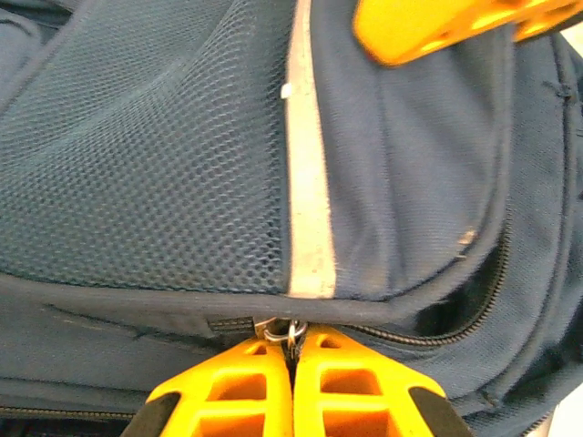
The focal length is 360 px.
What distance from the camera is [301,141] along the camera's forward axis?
0.261 ft

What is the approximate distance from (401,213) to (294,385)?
0.146 feet

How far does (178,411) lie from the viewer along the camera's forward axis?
5.7 centimetres

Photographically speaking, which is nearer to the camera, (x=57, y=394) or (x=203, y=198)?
(x=203, y=198)

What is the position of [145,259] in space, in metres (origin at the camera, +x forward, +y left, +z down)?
(0.072, 0.029, 0.008)

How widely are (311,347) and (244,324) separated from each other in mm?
16

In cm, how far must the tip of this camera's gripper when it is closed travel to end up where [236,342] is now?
1.6

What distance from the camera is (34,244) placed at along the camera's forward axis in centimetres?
7.3

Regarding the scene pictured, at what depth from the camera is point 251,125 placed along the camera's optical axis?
0.259 feet

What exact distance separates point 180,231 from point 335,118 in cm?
4.2

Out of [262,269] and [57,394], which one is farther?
[57,394]

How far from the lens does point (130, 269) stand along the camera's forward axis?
0.234ft

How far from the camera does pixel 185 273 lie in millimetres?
71

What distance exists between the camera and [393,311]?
7.6cm

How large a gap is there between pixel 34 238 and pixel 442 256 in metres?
0.09

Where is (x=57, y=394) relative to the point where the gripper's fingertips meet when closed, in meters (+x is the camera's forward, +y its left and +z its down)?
(0.008, 0.068, 0.016)

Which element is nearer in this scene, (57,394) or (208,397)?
(208,397)

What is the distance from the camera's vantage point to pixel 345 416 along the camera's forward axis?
58 millimetres

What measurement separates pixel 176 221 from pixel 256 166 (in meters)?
0.02

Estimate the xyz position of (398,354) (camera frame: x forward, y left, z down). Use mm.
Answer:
(96, -30, 37)

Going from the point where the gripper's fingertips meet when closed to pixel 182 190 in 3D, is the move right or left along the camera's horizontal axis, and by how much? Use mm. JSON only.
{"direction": "left", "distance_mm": 24}

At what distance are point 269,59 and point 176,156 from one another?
3.0 centimetres

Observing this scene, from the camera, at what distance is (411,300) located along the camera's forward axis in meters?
0.08

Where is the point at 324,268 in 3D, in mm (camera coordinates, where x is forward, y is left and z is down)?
(75, -8, 10)
